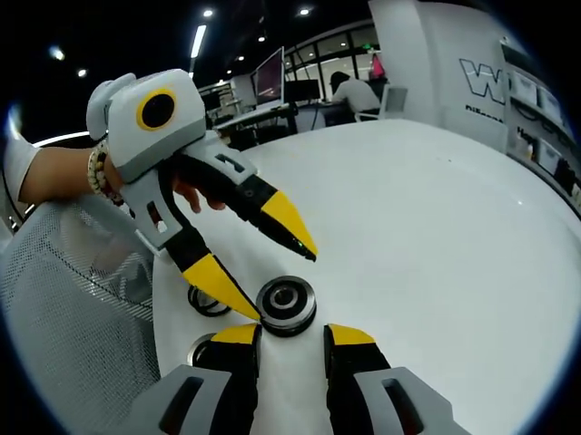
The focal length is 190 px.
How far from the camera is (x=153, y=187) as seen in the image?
0.330ft

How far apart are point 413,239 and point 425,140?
1.592ft

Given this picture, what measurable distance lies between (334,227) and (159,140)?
0.590ft

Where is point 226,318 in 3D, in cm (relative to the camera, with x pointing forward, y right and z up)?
(13.9, -5.5, -7.4)

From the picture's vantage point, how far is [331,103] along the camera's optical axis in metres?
1.620

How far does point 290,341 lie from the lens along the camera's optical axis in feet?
0.392

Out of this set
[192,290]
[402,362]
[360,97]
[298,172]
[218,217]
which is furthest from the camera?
[360,97]

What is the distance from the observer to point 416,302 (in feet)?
0.398

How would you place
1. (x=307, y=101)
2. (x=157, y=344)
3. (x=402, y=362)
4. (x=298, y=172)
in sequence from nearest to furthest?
(x=402, y=362), (x=157, y=344), (x=298, y=172), (x=307, y=101)

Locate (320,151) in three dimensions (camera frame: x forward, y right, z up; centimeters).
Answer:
(40.8, 6.1, 17.4)

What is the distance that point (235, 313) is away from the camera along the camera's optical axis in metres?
0.143

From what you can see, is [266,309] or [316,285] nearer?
[266,309]

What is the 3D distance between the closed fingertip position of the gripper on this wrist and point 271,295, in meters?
0.024

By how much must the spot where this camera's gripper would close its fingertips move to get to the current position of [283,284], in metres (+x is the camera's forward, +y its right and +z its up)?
(0.008, -0.011, 0.022)

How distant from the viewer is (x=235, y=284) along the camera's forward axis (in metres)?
0.101

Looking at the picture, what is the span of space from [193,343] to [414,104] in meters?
2.089

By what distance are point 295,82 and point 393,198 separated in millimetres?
2484

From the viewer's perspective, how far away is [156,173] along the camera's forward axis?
0.339 ft

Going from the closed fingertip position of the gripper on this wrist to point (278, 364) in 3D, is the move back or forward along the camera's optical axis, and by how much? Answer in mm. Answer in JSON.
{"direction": "back", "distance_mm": 19}

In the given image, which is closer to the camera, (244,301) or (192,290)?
(244,301)

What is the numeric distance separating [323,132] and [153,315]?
2.084 feet

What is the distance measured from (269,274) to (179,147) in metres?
0.130

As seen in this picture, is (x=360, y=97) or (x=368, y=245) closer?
(x=368, y=245)

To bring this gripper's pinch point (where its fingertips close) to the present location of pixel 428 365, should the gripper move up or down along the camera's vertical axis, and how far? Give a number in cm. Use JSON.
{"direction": "down", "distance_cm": 3.2}

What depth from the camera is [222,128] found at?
1.807 feet

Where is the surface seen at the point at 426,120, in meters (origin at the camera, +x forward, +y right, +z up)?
(1.233, 1.214, 0.985)

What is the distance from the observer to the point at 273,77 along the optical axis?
55.0 centimetres
